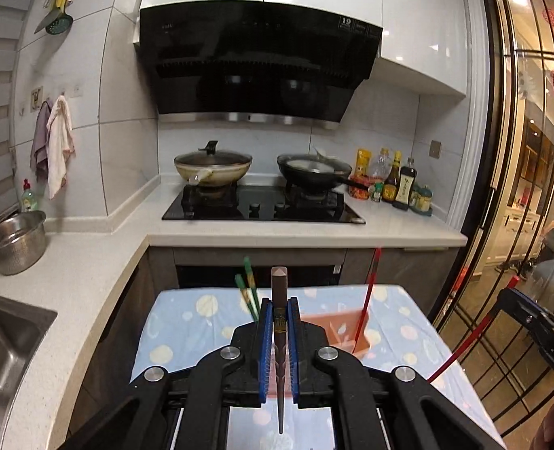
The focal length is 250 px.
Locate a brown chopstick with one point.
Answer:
(279, 297)

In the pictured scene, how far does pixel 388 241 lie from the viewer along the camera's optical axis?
0.84 meters

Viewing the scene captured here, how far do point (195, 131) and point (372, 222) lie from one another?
933 millimetres

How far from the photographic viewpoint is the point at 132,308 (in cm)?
57.9

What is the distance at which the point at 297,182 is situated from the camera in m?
1.00

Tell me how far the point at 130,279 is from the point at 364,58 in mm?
1091

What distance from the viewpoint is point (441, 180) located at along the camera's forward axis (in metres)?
1.08

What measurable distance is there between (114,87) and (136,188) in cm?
44.3

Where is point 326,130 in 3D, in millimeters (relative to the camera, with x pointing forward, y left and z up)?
(1230, -261, 501)

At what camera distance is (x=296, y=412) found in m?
0.32

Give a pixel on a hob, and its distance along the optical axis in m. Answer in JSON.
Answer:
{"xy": [263, 208], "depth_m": 0.965}

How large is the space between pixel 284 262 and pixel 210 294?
33.5cm

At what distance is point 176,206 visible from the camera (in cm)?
91.1

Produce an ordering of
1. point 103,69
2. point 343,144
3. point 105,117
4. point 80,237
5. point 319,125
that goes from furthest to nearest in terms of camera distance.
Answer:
point 343,144 > point 319,125 > point 80,237 > point 105,117 > point 103,69

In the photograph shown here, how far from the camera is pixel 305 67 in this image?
80.6cm

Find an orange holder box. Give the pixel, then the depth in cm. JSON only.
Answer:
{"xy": [339, 329], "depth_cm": 38.3}

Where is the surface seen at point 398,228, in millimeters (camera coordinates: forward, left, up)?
(924, -492, -8)

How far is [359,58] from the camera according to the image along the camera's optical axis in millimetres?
760

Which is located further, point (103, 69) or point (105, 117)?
point (105, 117)

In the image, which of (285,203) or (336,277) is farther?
(285,203)
